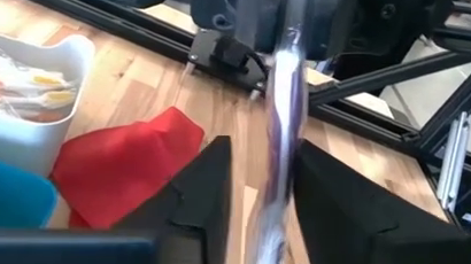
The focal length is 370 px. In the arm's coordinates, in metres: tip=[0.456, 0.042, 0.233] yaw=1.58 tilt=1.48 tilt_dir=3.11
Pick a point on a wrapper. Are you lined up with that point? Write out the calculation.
Wrapper: at (282, 105)
Going straight down, the gripper lands at: (263, 161)
Error right in the picture ~ -0.006 m, after correcting for the viewing angle (in raw pixels, the point is right of the landing spot)
Error up in the picture ~ -0.011 m, after correcting for the viewing angle (in raw pixels, the point is above the landing spot)
Picture right, in the arm's axes = (cos(yaw), sin(yaw)) = (cos(1.58), sin(1.58)) = (-0.009, 1.000)
Picture up, in the arm's axes = (-sin(yaw), cos(yaw)) = (-1.000, -0.009)
Move = error right * picture right + error up * picture up = -0.006 * (-0.009, 1.000) + (-0.011) * (-1.000, -0.009) = (0.011, -0.006) m
Target = tip + move = (0.456, 0.042) + (0.011, -0.006) = (0.467, 0.036) m
Length of the move = sqrt(0.011**2 + (-0.006)**2) = 0.013 m
Lined up (within 0.02 m)? 0.013 < 0.02, so yes
